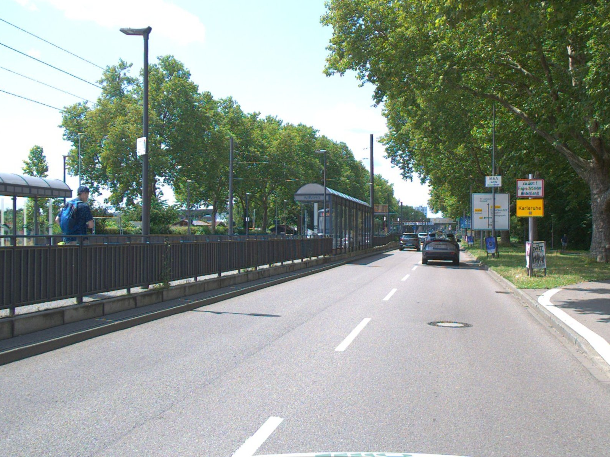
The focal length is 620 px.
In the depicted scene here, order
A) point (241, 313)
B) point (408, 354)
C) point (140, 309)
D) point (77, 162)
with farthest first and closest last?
point (77, 162) > point (241, 313) > point (140, 309) > point (408, 354)

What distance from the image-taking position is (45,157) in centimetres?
5380

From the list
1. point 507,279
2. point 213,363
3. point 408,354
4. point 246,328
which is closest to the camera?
point 213,363

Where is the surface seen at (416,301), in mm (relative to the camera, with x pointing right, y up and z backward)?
(2568, -1598, -14103)

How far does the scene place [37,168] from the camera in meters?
53.4

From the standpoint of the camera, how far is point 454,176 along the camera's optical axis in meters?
59.7

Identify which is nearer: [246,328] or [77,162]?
[246,328]

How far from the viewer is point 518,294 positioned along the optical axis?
632 inches

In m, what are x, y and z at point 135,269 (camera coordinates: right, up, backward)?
(-2.91, -0.66, -10.70)

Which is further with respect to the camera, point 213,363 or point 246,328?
point 246,328

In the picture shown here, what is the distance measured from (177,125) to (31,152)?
14.5 m

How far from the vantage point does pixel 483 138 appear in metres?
39.9

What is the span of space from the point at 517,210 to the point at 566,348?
13.6m

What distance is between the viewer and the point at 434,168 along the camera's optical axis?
247 ft

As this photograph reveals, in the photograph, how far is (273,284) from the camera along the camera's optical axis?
16.8 metres

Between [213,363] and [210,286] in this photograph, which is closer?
[213,363]

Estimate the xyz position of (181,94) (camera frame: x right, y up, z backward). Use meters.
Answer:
(-12.36, 12.83, -62.19)

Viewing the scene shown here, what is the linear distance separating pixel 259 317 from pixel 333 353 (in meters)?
3.32

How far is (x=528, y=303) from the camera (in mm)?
14078

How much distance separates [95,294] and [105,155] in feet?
163

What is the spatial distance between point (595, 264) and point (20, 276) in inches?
976

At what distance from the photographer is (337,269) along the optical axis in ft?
82.4

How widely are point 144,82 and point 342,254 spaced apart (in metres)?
21.1
